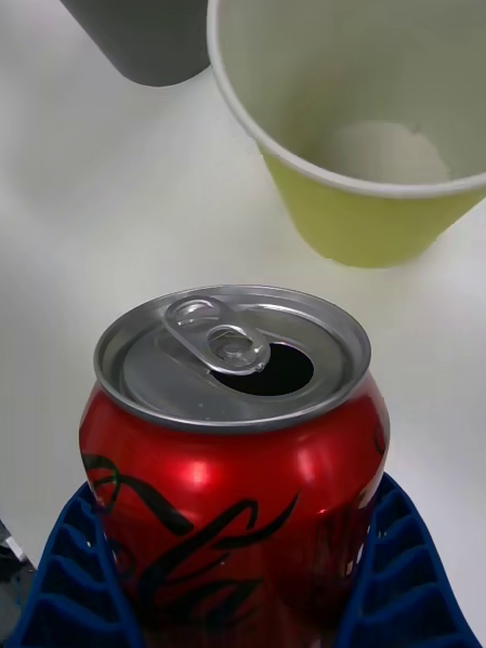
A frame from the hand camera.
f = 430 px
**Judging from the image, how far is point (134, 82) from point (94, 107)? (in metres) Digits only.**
0.058

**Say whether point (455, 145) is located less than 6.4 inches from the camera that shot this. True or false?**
false

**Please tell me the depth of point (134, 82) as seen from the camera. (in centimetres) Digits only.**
51.2

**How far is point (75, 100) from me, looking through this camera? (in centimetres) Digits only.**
52.7

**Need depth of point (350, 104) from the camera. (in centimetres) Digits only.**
40.4

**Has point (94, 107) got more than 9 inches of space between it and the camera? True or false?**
true

